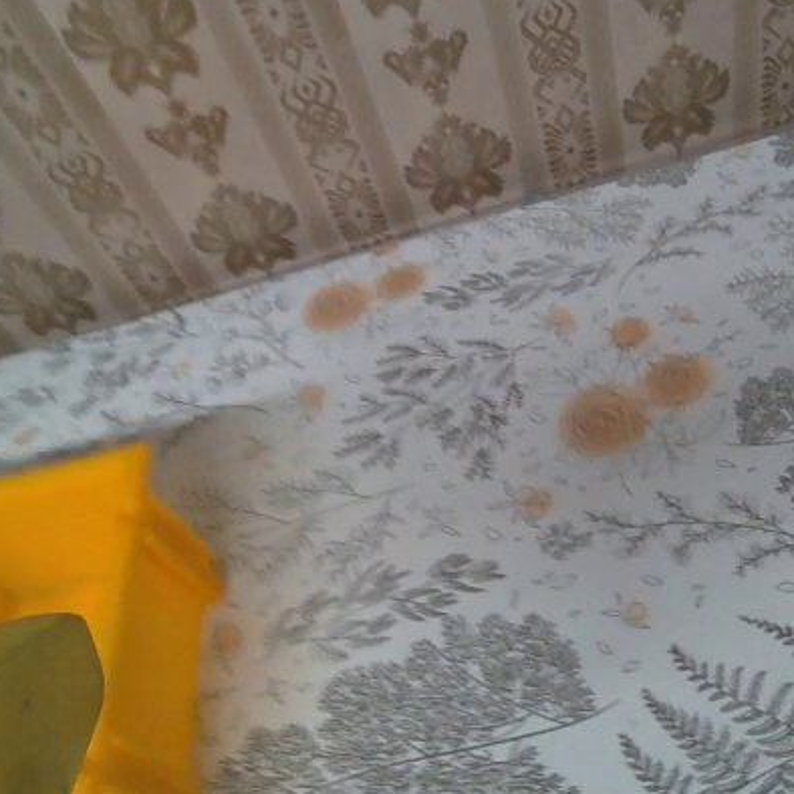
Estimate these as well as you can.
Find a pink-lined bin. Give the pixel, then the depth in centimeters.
There isn't a pink-lined bin in this view.
